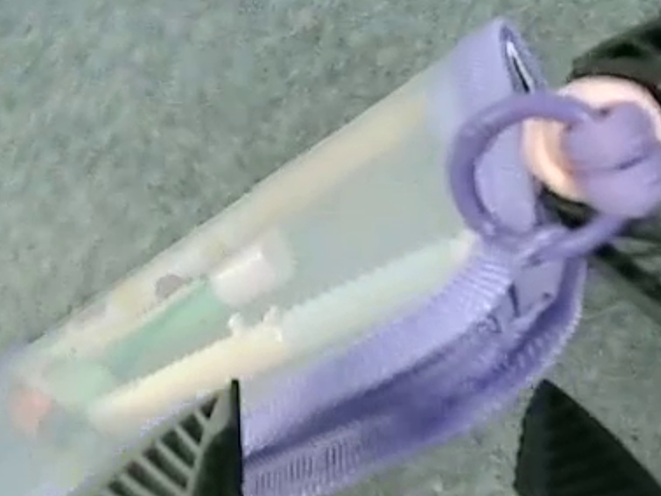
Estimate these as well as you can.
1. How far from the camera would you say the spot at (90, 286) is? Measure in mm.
327
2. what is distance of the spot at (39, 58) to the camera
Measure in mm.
383
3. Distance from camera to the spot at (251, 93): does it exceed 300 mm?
Yes
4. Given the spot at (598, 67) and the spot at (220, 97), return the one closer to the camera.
spot at (598, 67)
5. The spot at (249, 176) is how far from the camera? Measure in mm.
345
